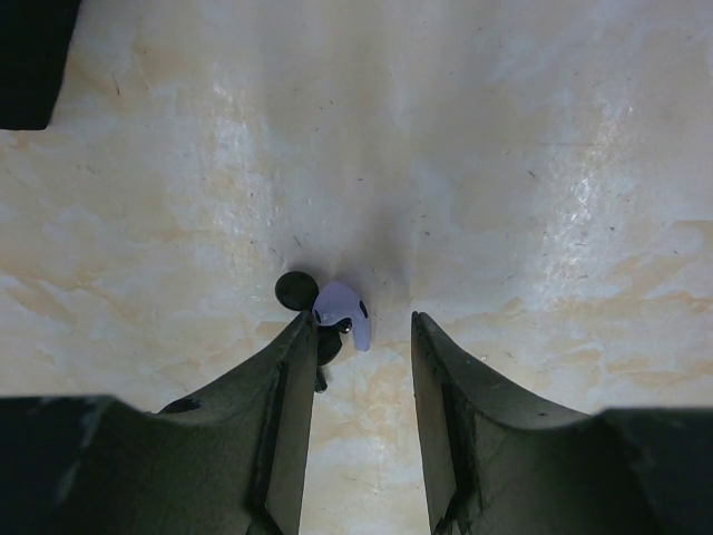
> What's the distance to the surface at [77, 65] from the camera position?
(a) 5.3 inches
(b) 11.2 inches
(a)
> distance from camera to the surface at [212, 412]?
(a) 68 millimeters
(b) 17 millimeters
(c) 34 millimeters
(a)
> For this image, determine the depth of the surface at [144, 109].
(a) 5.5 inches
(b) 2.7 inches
(a)
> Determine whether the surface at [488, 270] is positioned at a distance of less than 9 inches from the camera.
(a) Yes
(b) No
(a)
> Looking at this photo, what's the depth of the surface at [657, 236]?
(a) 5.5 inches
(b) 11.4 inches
(a)
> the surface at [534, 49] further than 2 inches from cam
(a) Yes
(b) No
(a)
